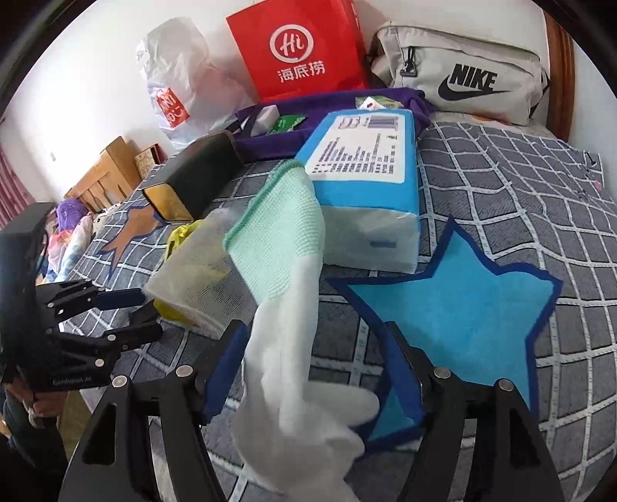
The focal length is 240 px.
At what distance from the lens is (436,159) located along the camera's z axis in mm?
215

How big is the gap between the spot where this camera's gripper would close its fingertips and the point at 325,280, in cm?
3.8

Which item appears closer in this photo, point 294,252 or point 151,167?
point 294,252

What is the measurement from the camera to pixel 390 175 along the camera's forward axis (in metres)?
0.12

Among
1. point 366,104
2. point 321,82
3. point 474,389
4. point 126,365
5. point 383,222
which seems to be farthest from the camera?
point 321,82

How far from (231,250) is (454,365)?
0.14 meters

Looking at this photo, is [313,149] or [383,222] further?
[313,149]

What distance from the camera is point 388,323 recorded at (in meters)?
0.10

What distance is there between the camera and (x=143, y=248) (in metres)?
0.25

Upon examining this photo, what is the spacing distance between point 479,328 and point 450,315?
0.02 metres

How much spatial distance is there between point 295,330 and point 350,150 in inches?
4.73

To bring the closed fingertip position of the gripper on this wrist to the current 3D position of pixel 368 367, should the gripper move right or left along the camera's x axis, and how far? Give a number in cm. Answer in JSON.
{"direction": "right", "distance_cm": 2.8}

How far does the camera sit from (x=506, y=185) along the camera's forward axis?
0.520ft

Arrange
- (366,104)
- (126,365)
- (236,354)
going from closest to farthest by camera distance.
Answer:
(236,354) < (126,365) < (366,104)

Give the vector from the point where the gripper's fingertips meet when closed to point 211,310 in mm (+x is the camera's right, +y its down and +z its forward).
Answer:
(-66, -6, 11)

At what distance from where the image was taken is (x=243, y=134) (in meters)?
0.35

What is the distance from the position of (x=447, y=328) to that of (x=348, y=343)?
57mm

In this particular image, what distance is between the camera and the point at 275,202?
0.12 meters

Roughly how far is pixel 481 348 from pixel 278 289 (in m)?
0.11

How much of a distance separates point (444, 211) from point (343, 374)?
0.14 meters

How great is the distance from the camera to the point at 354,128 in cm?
16.9

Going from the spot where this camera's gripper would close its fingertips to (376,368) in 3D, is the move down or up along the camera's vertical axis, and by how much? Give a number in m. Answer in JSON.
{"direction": "down", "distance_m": 0.019}

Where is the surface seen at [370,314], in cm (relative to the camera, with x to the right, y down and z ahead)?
(3.3, 3.0, 13.2)

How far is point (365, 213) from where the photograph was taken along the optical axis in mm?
117

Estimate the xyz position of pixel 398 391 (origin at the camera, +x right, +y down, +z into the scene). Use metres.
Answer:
(0.032, 0.049, 0.078)

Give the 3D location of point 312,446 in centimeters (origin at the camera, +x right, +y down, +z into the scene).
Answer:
(0.0, 7.3, 7.3)

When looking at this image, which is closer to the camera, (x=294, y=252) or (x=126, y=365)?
(x=294, y=252)
